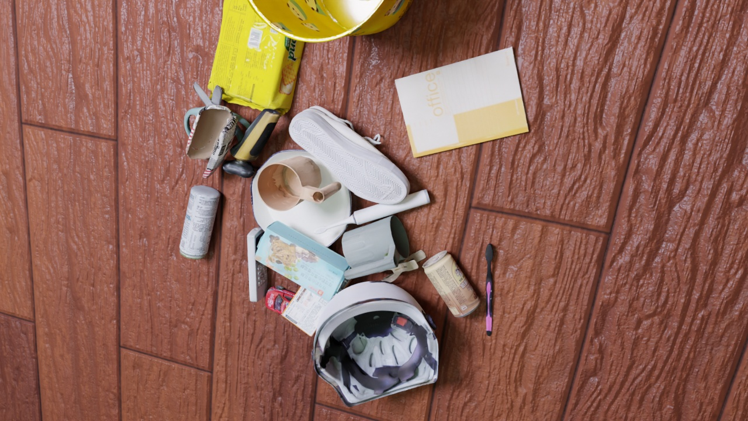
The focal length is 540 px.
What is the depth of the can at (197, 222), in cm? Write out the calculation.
Opposite edges: (206, 186), (191, 258)
Physical size ≈ 15.3 cm
Size in pixels = √((206 - 191)² + (258 - 186)²) = 74 px
Distance from the camera = focal length × physical size / size in pixels = 540 × 15.3 / 74 = 111.6 cm
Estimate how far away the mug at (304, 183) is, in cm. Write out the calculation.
Opposite edges: (262, 200), (340, 183)
Physical size ≈ 14.1 cm
Size in pixels = √((340 - 262)² + (200 - 183)²) = 80 px
Distance from the camera = focal length × physical size / size in pixels = 540 × 14.1 / 80 = 95.2 cm
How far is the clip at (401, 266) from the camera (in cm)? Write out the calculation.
Opposite edges: (385, 281), (424, 252)
Physical size ≈ 9.4 cm
Size in pixels = √((424 - 385)² + (281 - 252)²) = 49 px
Distance from the camera = focal length × physical size / size in pixels = 540 × 9.4 / 49 = 103.6 cm
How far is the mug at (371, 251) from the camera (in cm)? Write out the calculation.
Opposite edges: (345, 258), (408, 236)
Physical size ≈ 12.2 cm
Size in pixels = √((408 - 345)² + (258 - 236)²) = 67 px
Distance from the camera = focal length × physical size / size in pixels = 540 × 12.2 / 67 = 98.3 cm
